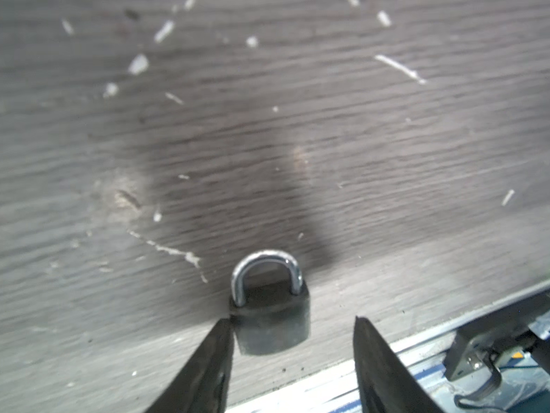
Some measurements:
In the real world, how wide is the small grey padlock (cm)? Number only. 3.2
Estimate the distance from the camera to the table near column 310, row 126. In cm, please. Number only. 7.2
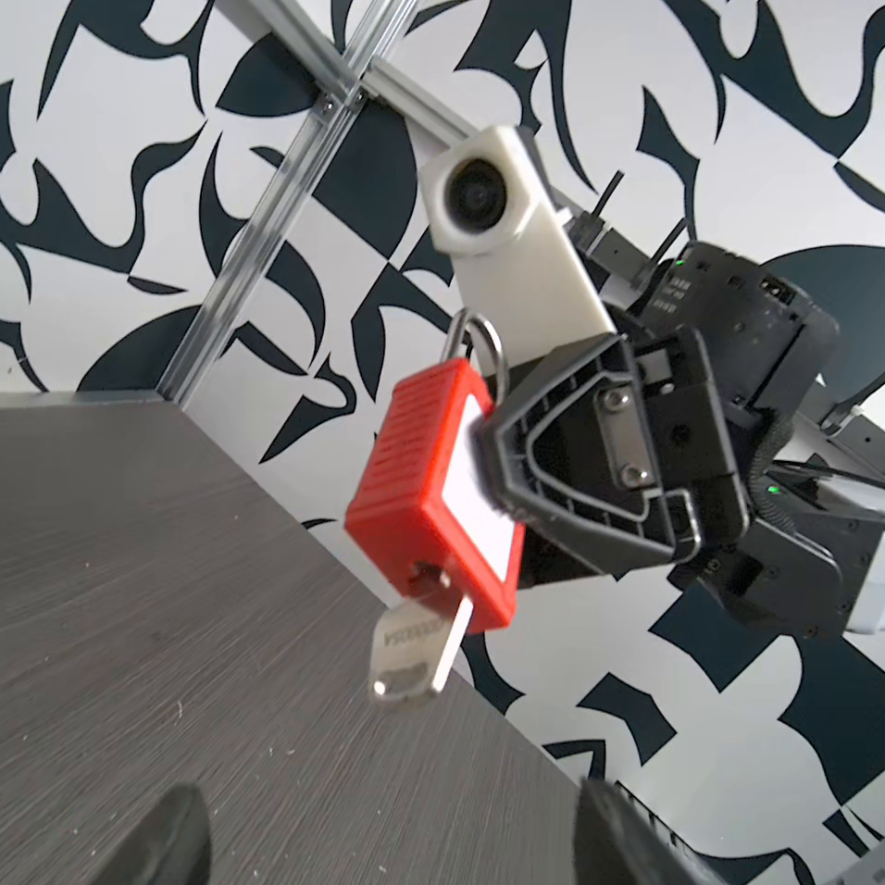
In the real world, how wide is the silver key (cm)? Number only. 1.7
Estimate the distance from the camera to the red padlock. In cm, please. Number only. 11.0
